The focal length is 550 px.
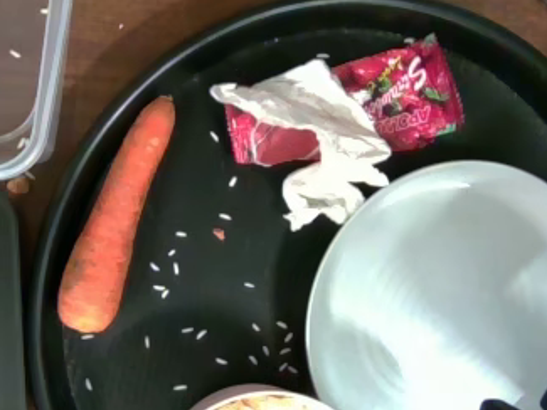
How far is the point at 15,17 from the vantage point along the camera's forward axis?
28.3 centimetres

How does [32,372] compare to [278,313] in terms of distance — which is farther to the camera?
[278,313]

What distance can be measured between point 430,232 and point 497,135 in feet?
0.234

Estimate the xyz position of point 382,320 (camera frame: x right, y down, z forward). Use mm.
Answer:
(63, 68, 328)

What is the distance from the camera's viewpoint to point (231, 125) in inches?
11.63

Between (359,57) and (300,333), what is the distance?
16.1 centimetres

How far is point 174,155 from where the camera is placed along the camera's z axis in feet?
0.983

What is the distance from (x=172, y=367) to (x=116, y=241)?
0.083 metres

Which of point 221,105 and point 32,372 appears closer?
point 32,372

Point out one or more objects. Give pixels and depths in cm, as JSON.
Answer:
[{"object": "round tray", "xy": [196, 155], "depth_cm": 30.3}, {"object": "plate", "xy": [463, 306], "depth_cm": 34.0}]

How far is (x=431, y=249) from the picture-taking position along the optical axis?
1.098ft

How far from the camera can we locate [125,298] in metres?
0.295

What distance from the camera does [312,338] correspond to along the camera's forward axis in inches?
12.19

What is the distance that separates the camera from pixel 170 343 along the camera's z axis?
11.86 inches

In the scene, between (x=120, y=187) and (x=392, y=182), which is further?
(x=392, y=182)

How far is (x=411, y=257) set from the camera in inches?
13.07

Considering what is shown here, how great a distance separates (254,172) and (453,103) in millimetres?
120

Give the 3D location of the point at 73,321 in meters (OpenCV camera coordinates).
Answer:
(-0.102, 0.059, 0.265)
